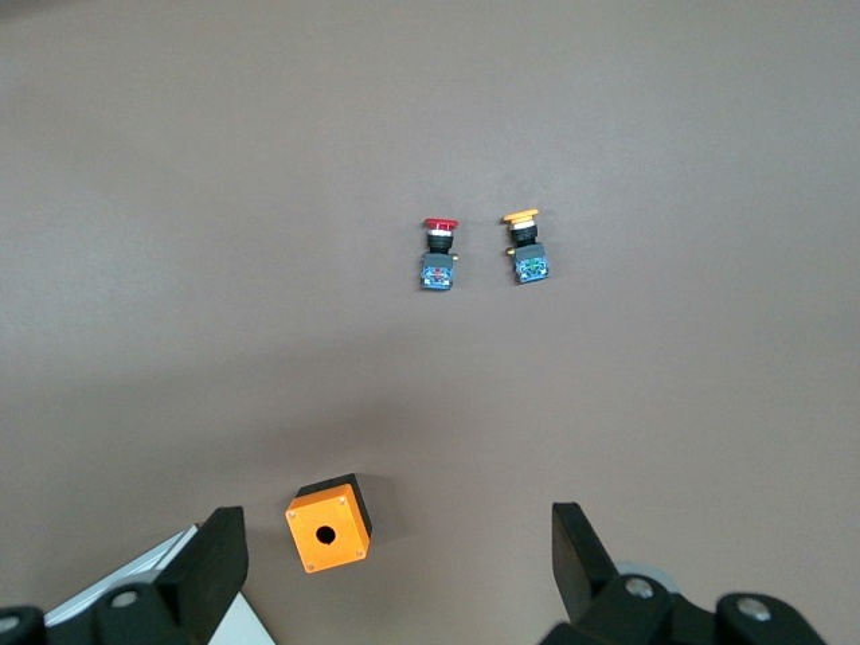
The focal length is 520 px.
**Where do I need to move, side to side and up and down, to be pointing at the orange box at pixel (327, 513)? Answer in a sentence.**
Relative to where the gripper currently aims, the orange box at pixel (327, 513) lies 102 millimeters left and 195 millimeters down.

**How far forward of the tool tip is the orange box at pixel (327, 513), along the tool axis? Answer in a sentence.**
The gripper's remaining advance to be level with the orange box at pixel (327, 513) is 389 millimeters.

